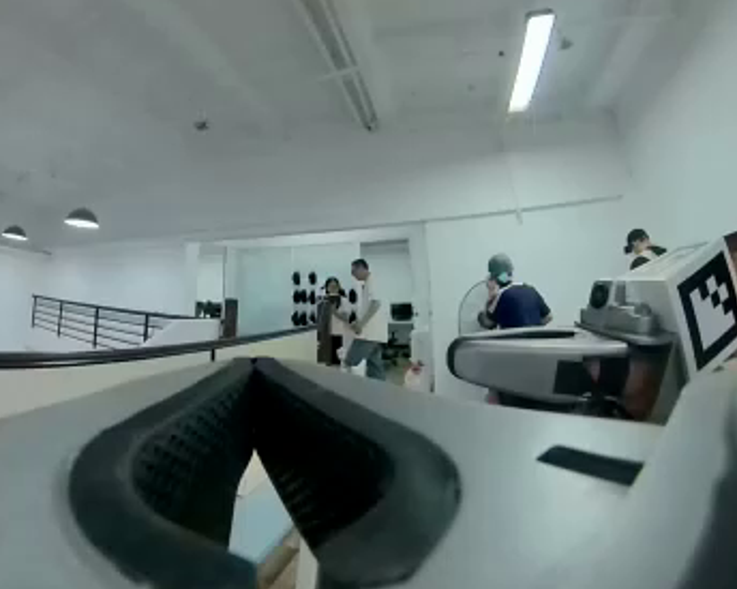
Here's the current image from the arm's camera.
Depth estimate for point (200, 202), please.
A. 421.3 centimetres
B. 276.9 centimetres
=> A. 421.3 centimetres
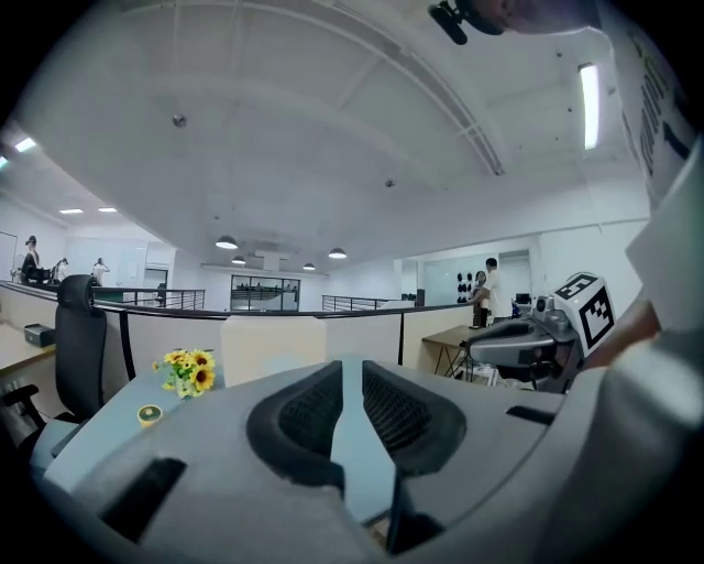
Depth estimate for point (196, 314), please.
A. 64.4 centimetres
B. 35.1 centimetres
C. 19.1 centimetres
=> A. 64.4 centimetres
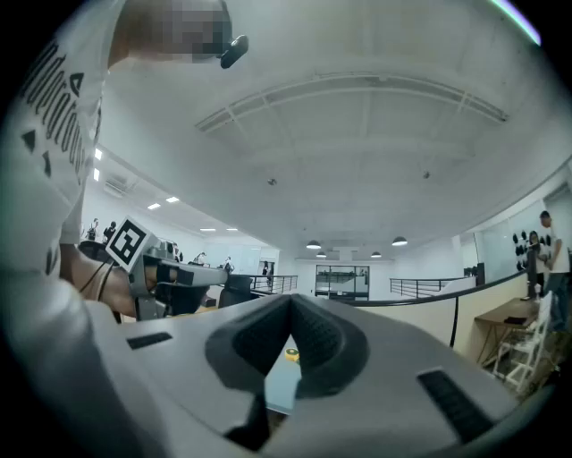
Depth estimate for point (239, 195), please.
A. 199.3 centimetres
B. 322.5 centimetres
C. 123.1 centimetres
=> B. 322.5 centimetres
